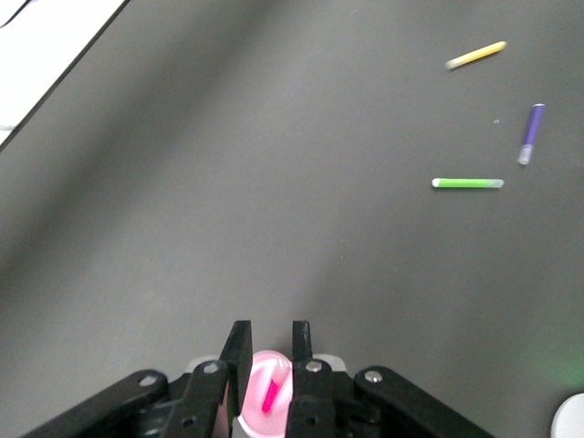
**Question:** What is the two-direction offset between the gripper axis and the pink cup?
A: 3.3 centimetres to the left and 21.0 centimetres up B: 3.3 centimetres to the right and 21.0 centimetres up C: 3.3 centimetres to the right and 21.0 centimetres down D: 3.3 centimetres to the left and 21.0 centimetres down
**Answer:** D

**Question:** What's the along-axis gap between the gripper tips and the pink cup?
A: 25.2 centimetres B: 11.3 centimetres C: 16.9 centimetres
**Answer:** A

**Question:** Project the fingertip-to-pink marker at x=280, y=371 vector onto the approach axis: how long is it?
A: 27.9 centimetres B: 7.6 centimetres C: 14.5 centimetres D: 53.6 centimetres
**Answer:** A

